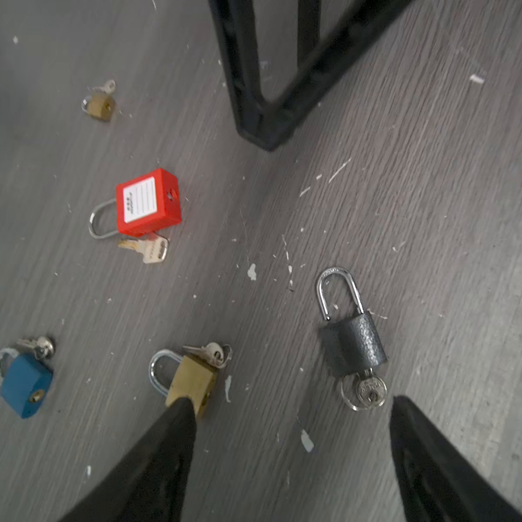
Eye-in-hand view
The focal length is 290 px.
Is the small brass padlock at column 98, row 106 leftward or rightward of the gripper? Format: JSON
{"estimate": "left"}
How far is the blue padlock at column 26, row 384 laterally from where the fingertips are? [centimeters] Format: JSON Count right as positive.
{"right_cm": -21.5}
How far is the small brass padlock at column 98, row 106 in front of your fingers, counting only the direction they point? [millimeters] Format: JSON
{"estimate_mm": 244}
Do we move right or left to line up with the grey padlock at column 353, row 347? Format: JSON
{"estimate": "right"}
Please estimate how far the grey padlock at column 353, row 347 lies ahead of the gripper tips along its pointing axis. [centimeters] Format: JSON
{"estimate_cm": 6.4}
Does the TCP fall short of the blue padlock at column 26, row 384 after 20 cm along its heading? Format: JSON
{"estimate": false}
